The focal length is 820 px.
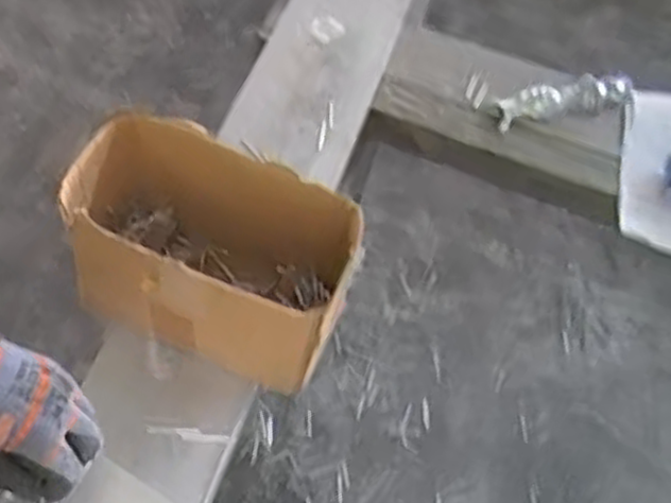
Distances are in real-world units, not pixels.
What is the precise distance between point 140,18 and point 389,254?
893 millimetres

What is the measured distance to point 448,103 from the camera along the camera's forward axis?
1101 millimetres

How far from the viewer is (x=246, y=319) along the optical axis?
66.2cm

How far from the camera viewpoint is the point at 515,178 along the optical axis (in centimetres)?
109.1

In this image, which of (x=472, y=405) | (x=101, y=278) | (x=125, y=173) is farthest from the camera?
(x=472, y=405)

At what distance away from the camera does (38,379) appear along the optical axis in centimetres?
52.3

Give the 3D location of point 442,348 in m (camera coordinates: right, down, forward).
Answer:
(0.193, 0.179, 1.551)

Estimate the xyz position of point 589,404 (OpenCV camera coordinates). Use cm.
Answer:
(45.6, 27.8, 155.9)

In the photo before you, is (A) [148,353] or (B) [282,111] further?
(B) [282,111]

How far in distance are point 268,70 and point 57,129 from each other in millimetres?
791

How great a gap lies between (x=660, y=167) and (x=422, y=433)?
632 millimetres

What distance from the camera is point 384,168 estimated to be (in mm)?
1703

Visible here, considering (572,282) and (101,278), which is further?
(572,282)

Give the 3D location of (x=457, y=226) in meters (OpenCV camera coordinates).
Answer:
(0.250, -0.052, 1.767)

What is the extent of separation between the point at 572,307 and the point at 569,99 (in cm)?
62.8

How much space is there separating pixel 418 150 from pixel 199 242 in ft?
1.292

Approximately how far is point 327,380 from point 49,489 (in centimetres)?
93.1

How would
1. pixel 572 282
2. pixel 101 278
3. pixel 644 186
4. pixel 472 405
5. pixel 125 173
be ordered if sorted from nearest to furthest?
1. pixel 101 278
2. pixel 125 173
3. pixel 644 186
4. pixel 472 405
5. pixel 572 282

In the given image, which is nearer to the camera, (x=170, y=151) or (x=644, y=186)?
(x=170, y=151)

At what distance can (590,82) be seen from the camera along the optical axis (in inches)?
43.94

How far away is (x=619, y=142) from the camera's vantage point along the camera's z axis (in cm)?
111.3

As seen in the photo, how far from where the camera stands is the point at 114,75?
1859 millimetres

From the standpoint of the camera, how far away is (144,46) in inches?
78.06
